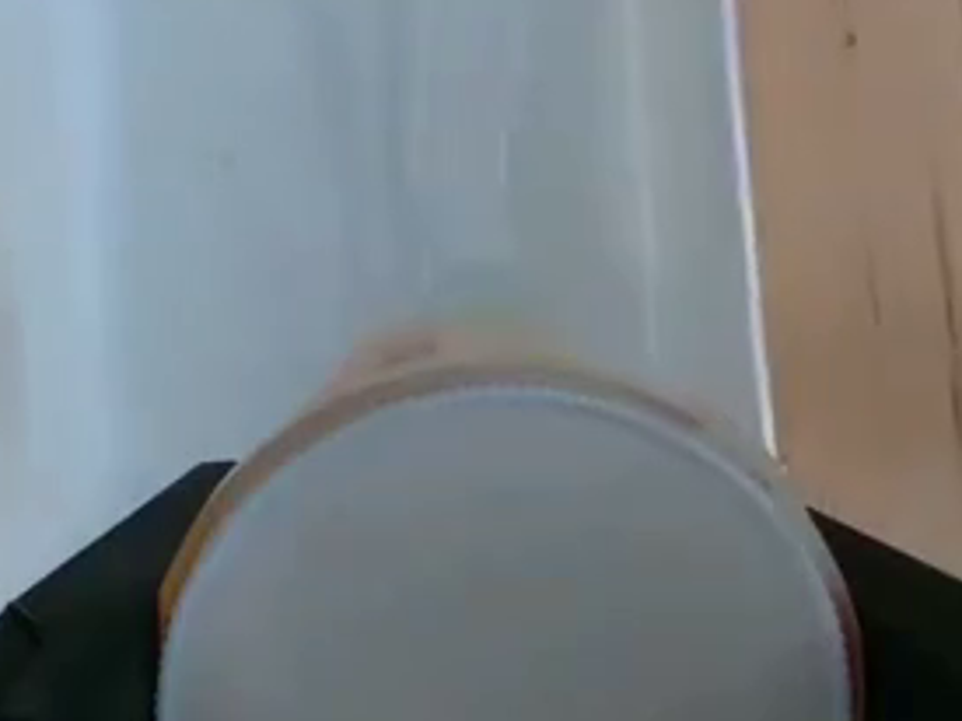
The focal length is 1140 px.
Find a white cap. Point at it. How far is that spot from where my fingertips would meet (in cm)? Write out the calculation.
Where the fingertips would meet: at (480, 508), depth ~ 10.9 cm
White cap: at (505, 677), depth ~ 6.8 cm
Ahead = object depth - fingertip depth = 6.8 - 10.9 = -4.1 cm
Right of the fingertips ~ -0.3 cm
Down from the fingertips ~ 0.3 cm
Distance = sqrt(ahead**2 + right**2 + down**2) = sqrt((-4.1)**2 + (-0.3)**2 + 0.3**2) = 4.1 cm
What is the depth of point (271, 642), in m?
0.07
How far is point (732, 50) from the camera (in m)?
0.24
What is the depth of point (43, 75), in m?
0.26
